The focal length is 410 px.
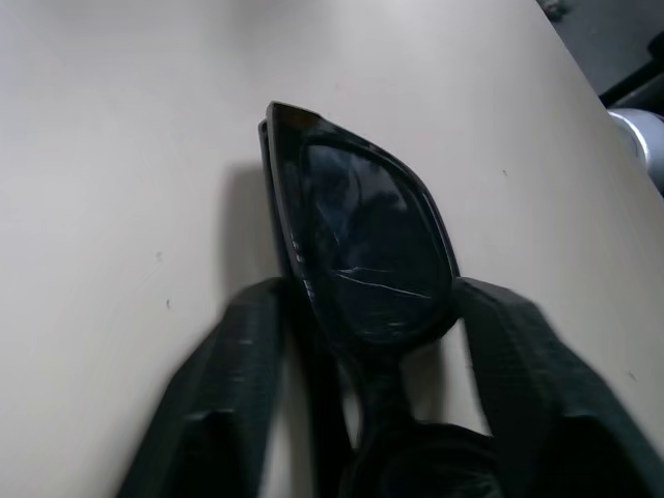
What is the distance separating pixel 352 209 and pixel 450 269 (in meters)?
0.033

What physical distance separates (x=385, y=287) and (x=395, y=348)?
16mm

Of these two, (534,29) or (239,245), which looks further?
(534,29)

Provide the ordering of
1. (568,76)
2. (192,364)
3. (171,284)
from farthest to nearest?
1. (568,76)
2. (171,284)
3. (192,364)

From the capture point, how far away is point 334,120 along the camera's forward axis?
0.418ft

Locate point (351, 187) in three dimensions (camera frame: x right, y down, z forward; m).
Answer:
(0.005, -0.018, 0.111)

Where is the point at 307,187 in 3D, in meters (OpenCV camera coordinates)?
(-0.006, -0.016, 0.103)

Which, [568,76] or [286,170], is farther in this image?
[568,76]

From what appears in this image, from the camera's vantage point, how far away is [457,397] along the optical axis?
99 mm

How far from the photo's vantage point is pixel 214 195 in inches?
4.33

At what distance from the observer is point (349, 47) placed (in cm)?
14.0

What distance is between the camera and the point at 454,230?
0.388ft

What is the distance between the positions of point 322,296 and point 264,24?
0.099 m

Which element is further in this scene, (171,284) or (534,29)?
(534,29)

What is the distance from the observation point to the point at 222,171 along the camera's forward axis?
113 mm

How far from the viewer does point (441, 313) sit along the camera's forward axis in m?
0.105

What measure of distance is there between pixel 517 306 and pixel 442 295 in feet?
0.087

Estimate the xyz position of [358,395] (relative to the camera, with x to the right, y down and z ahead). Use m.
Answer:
(0.006, 0.031, 0.088)

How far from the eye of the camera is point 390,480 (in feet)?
0.254

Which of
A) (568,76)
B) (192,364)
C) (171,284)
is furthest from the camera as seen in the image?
(568,76)

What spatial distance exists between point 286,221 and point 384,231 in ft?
0.093

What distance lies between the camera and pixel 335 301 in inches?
3.69
